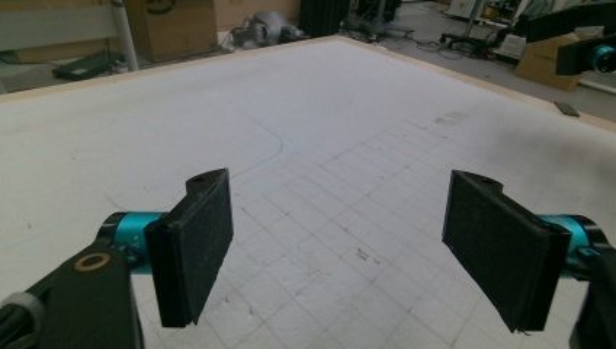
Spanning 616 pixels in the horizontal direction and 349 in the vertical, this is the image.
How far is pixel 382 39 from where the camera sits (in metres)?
3.176

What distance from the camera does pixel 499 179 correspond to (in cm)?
27.1

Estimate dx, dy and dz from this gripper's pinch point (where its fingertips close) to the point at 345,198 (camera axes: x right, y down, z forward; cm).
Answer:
(1.8, 1.0, 12.0)

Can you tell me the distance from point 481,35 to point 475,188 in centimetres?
407.6

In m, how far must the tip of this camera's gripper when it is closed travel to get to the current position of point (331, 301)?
0.080

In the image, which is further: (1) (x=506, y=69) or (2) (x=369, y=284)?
(1) (x=506, y=69)

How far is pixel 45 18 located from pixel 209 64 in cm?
153.9

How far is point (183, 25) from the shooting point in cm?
216.3

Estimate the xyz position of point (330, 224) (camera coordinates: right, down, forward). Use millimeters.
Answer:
(15, 33, 211)

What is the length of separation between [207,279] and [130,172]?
0.191 meters

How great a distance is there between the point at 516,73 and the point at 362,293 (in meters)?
3.151

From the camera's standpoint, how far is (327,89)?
395mm

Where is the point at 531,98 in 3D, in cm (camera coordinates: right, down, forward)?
(34.2, -11.7, 48.0)

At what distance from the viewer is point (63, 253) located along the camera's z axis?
175 mm

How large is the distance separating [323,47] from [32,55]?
2.277 m

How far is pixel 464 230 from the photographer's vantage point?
9.3cm

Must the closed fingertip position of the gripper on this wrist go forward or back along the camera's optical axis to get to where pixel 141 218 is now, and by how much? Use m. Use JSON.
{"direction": "back", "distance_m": 0.035}

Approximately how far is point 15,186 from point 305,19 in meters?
3.069

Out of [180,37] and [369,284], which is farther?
[180,37]

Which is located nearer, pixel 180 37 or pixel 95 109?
pixel 95 109

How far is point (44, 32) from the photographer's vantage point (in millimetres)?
1431

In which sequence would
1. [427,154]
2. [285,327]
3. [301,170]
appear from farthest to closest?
1. [427,154]
2. [301,170]
3. [285,327]

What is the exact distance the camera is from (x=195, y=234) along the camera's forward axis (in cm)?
7.5

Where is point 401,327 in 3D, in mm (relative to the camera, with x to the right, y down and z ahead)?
(47, 77, 158)

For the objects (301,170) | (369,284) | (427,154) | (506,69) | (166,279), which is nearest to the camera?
(166,279)

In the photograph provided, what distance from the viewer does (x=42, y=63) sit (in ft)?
6.469

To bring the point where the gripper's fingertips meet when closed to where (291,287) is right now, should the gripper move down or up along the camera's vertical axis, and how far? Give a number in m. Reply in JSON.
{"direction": "down", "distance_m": 0.054}
